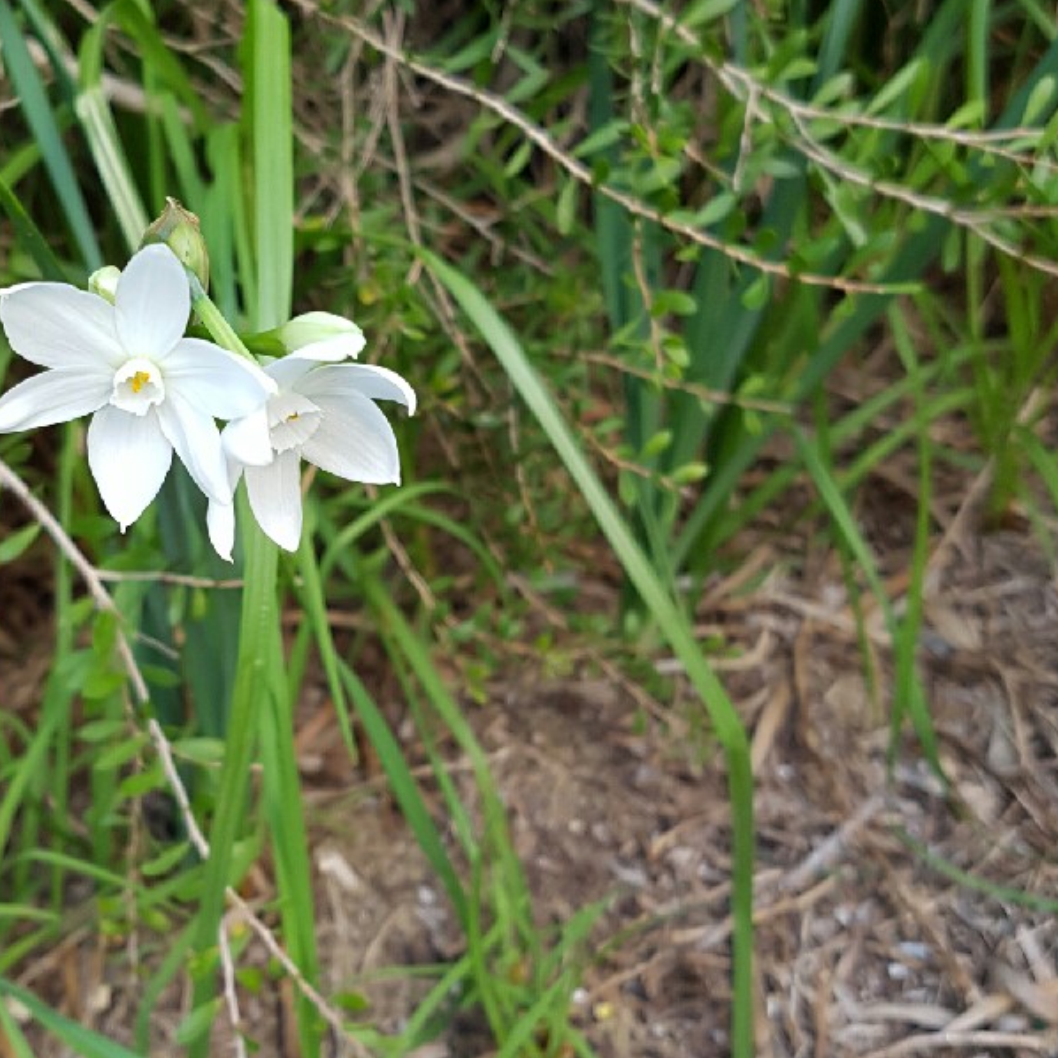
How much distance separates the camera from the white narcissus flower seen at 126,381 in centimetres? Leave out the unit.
22
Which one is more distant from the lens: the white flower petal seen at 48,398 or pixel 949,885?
pixel 949,885
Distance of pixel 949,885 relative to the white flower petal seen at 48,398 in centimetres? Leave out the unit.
25
